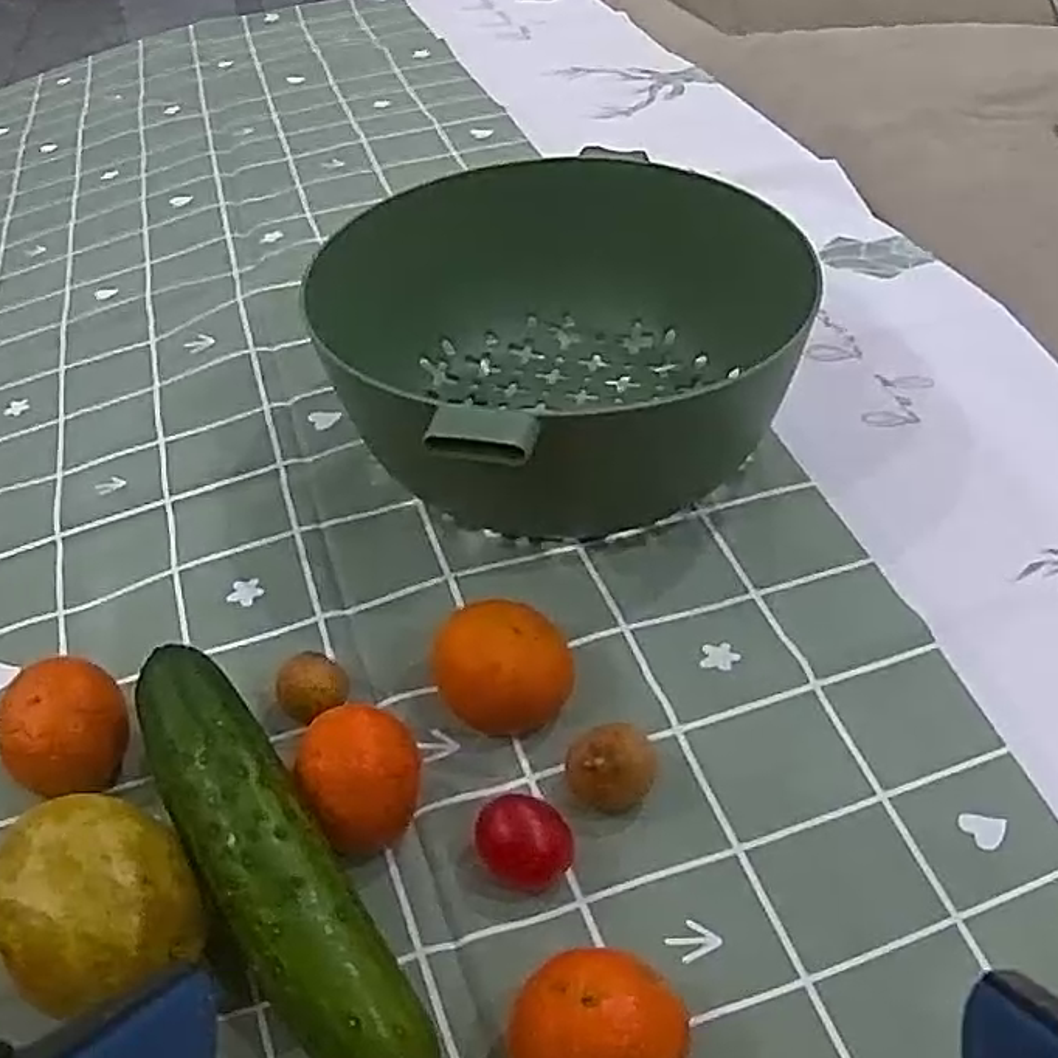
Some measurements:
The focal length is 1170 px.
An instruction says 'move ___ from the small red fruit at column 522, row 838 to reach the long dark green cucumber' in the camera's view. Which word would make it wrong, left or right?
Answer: right
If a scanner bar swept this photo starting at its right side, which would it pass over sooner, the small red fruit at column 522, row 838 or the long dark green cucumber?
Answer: the small red fruit
